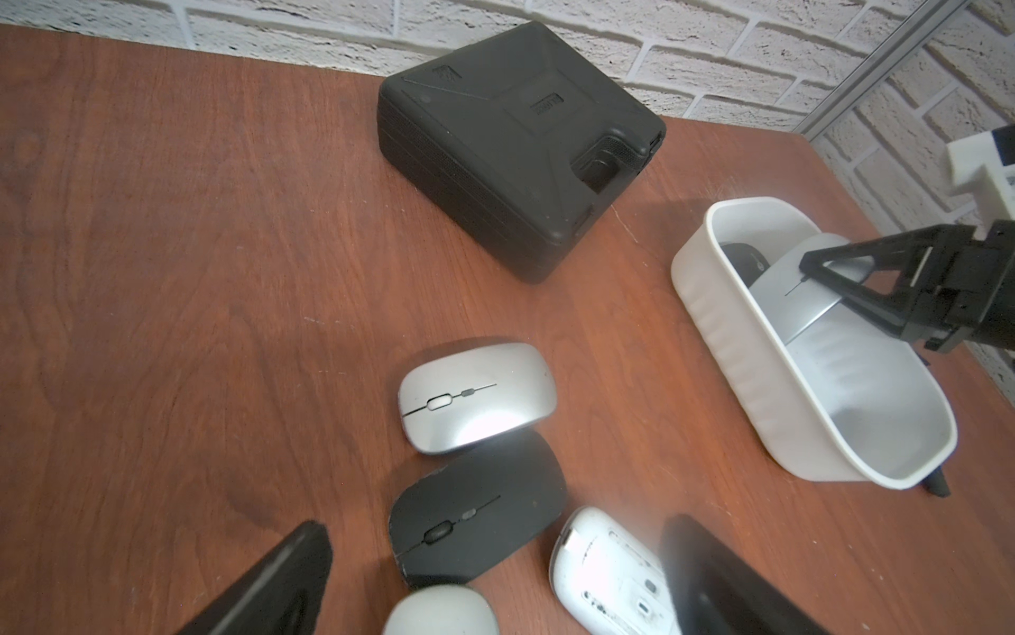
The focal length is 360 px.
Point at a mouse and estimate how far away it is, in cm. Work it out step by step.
Location: (477, 393)
Edges: (402, 419), (549, 370)
Size in pixels = sqrt((549 - 402)^2 + (419 - 370)^2) = 155 px
Real size: about 10.7 cm
Depth = focal length * real size / size in pixels = 360 * 10.7 / 155 = 24.9 cm
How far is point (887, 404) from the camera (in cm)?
33.2
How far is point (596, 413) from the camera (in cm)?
27.6
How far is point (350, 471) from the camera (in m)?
0.212
